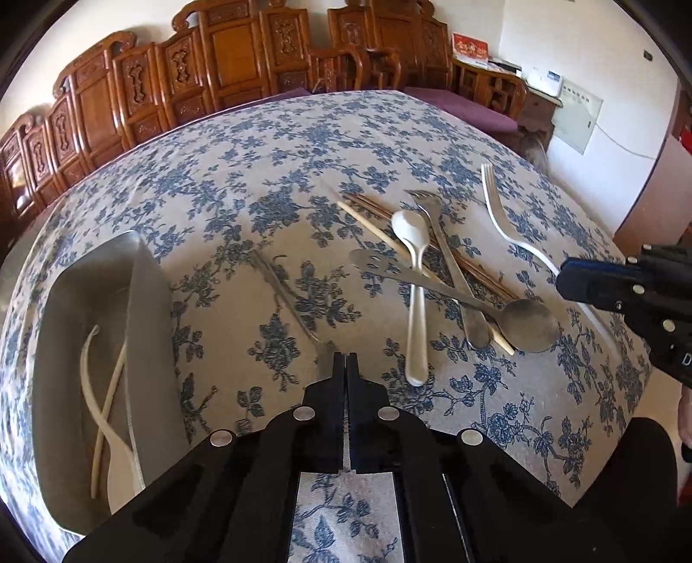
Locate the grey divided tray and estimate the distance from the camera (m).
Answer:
(142, 329), 0.121 m

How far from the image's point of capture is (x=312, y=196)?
25.0 cm

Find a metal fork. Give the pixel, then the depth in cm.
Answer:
[456, 271], 18.7 cm

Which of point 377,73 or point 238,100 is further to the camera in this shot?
point 238,100

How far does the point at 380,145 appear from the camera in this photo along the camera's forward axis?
1.071 feet

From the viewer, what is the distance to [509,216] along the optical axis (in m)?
0.241

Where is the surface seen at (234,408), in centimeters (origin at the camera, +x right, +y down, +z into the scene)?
(-6.6, 6.7, 13.8)

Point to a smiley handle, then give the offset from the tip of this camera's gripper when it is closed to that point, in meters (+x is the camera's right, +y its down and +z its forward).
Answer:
[527, 322], offset (0.133, -0.014, 0.030)

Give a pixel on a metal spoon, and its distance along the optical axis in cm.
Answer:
(285, 294), 18.3 cm

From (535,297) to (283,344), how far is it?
0.660ft

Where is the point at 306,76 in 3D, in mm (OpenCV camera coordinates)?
(-178, -1005, 910)

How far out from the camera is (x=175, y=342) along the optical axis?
0.526 feet

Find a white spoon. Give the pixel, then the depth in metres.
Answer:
(417,318), 0.171 metres

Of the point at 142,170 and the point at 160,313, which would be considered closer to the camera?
the point at 160,313

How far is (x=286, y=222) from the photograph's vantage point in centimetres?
22.7

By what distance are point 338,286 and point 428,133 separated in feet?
1.133

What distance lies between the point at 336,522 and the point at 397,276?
0.535 feet

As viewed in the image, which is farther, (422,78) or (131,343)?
(422,78)

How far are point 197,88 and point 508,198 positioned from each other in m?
1.257

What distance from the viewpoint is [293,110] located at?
438 mm

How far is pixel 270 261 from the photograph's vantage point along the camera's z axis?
0.202 meters

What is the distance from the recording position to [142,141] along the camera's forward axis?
799 millimetres
